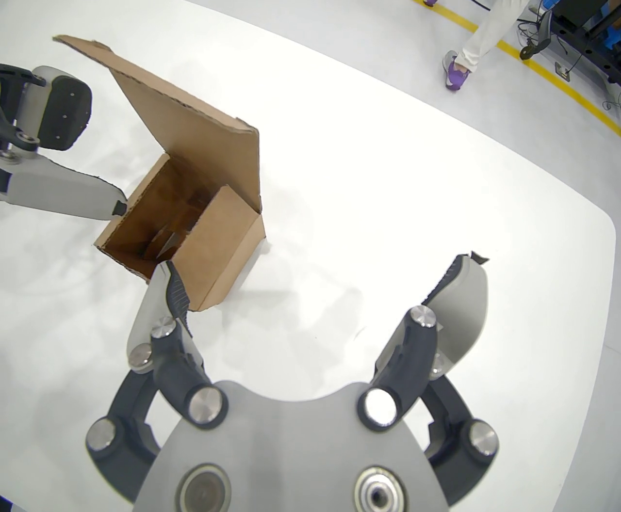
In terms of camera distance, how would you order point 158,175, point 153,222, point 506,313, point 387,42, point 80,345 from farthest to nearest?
point 387,42, point 506,313, point 80,345, point 153,222, point 158,175

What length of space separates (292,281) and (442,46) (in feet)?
5.33

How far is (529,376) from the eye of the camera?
0.26 meters

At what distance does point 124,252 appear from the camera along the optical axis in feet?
0.57

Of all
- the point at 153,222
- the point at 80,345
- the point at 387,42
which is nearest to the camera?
the point at 153,222

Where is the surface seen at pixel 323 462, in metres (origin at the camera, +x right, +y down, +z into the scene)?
(0.005, 0.046, 0.048)

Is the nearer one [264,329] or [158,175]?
[158,175]

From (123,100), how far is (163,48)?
0.08 meters

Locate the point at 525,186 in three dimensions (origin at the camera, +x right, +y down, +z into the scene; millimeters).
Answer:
(303, -83, 291)

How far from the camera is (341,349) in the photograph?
0.777 feet

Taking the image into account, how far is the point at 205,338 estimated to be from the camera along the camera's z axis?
223mm

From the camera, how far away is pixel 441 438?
7.1 centimetres

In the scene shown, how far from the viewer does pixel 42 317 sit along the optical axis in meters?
0.21

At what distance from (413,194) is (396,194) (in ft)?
0.07

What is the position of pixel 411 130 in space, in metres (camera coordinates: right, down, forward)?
(0.138, -0.147, 0.281)

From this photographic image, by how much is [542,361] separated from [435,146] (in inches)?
11.79

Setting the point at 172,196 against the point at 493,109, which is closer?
the point at 172,196

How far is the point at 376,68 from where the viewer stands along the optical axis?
1.06m

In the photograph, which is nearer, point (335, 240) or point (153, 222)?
point (153, 222)

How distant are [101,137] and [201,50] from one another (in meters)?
0.15

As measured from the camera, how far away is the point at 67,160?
0.752 feet

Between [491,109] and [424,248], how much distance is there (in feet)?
4.51

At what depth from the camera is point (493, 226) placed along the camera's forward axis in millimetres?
277
